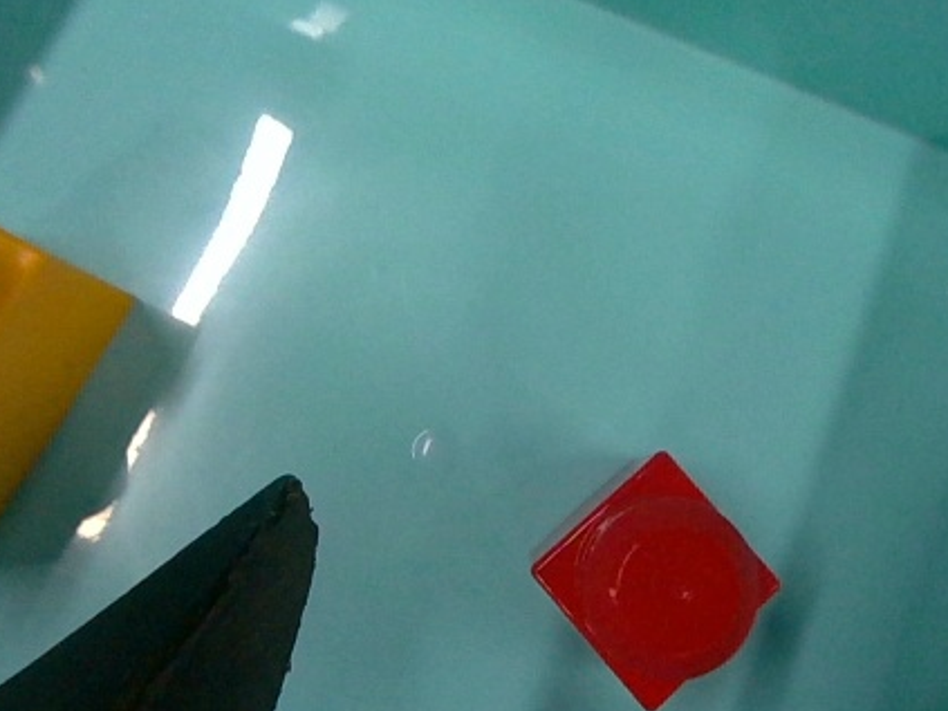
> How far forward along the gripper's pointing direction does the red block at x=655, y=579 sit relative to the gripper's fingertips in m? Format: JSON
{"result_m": 0.017}
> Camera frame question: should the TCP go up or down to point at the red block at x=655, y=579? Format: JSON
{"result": "down"}
